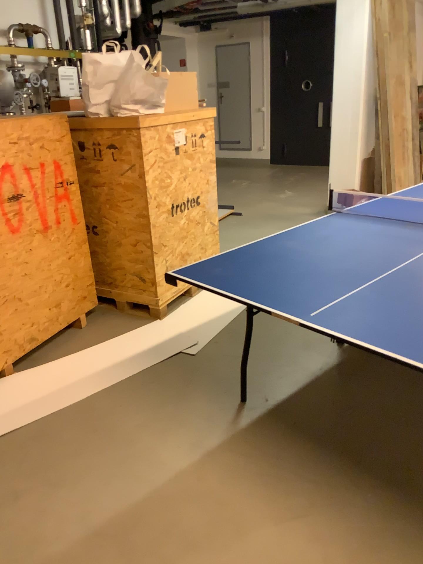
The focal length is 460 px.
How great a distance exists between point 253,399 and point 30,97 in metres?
3.80

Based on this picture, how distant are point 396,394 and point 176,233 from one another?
6.05 feet

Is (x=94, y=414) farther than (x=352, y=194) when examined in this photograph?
No

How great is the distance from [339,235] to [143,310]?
1.63 metres

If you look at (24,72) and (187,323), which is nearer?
(187,323)

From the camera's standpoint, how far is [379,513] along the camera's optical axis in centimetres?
173

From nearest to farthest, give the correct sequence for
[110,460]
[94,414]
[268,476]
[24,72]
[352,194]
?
[268,476], [110,460], [94,414], [352,194], [24,72]

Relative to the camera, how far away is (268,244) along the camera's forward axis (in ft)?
7.78

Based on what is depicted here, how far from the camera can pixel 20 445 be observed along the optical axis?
2.17m

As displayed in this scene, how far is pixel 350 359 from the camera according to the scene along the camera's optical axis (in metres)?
2.72

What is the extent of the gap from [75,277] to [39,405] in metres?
0.99

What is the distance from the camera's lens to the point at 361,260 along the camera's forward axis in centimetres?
210

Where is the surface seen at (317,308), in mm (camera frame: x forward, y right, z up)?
(1666, 382, -117)

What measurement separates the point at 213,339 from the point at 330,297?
140 centimetres

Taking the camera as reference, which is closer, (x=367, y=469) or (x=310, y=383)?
(x=367, y=469)

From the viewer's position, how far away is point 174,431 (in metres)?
2.21

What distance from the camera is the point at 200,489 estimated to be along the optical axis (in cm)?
188

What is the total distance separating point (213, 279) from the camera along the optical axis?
2.01 meters

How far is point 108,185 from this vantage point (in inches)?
125

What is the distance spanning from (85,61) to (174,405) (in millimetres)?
2152

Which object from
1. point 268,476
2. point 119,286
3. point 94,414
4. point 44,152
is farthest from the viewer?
point 119,286

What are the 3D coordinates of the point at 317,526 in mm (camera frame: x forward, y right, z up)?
(1693, 388, -913)

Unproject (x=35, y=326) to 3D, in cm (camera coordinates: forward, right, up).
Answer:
(285, -107, -31)
